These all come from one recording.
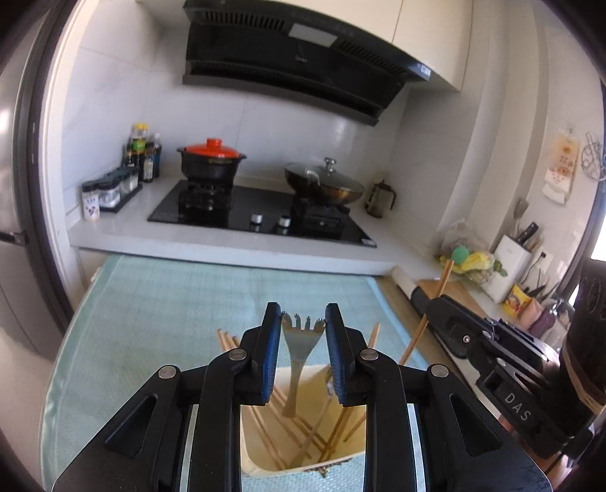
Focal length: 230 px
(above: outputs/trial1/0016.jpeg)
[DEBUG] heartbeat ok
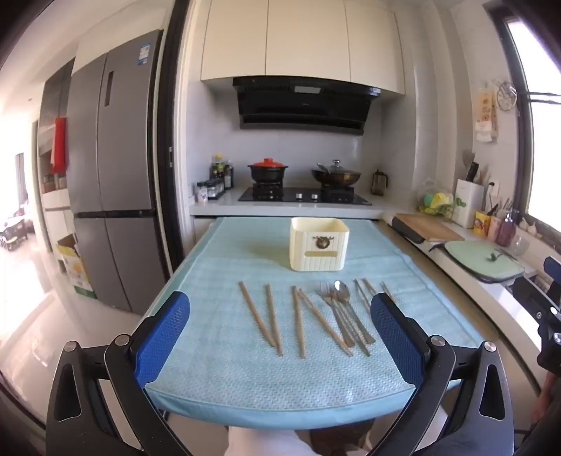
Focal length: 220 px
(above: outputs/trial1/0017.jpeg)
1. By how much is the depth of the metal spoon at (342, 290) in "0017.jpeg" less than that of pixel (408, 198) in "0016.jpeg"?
491 millimetres
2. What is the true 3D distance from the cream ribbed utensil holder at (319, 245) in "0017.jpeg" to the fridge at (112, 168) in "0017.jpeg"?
1162 millimetres
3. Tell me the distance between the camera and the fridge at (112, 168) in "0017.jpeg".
914 millimetres
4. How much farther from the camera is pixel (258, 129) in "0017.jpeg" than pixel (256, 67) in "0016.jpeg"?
771 millimetres
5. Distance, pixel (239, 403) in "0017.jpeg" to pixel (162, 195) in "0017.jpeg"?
987 millimetres
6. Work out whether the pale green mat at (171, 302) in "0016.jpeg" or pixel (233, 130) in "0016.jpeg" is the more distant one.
pixel (233, 130) in "0016.jpeg"
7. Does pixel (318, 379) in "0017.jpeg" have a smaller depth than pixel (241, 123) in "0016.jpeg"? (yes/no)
yes
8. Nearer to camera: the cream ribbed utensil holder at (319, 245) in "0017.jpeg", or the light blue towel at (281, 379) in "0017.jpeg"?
the light blue towel
